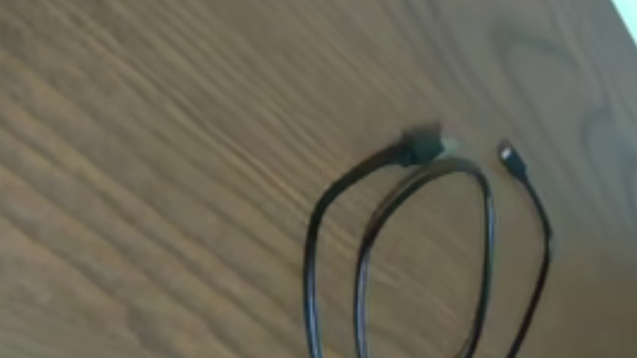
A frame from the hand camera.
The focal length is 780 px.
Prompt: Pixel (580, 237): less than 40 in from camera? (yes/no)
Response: Yes.

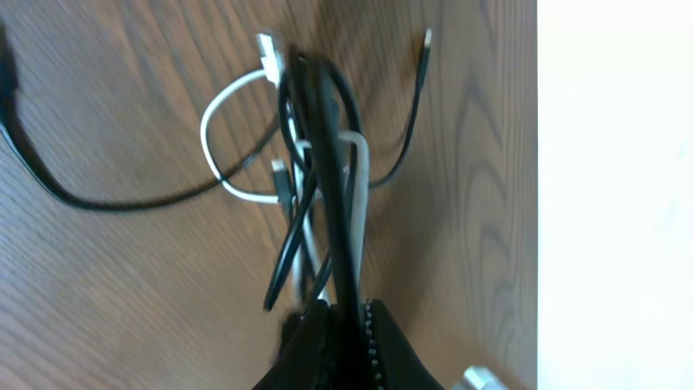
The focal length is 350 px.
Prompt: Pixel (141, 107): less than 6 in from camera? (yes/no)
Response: No.

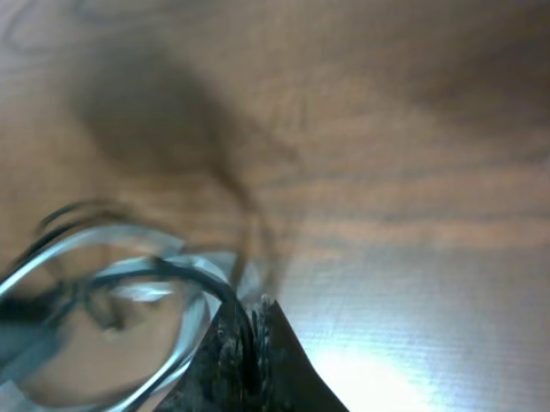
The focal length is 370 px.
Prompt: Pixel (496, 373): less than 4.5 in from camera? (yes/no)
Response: No.

